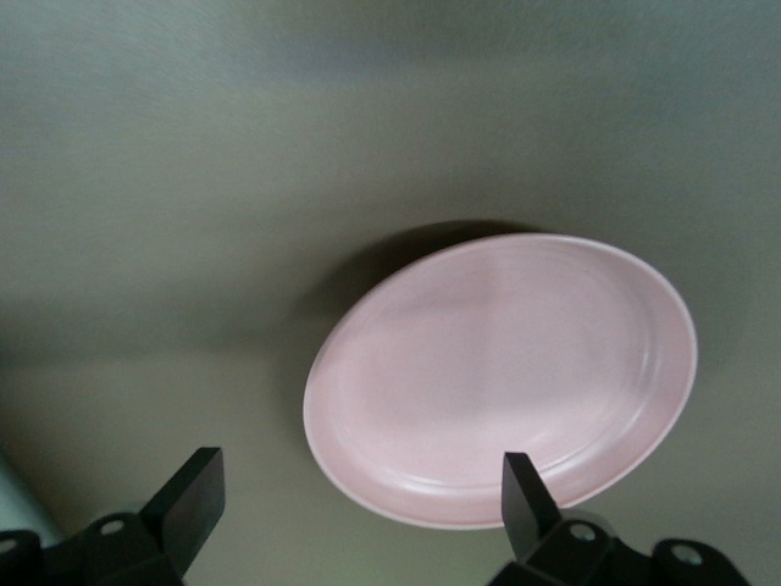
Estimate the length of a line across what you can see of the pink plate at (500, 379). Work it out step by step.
Real size ≈ 19.5 cm
Opposite edges: (307, 435), (693, 324)
Apparent size = √((693 - 307)² + (435 - 324)²) = 402 px
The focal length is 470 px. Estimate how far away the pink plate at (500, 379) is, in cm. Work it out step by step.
Depth = focal length · real size / apparent size = 470 · 19.5 / 402 = 22.8 cm
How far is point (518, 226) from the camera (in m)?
0.213
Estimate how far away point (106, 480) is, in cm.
27.0
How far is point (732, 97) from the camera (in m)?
0.191
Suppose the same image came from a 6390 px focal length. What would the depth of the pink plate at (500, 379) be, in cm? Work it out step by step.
Depth = focal length · real size / apparent size = 6390 · 19.5 / 402 = 310.0 cm
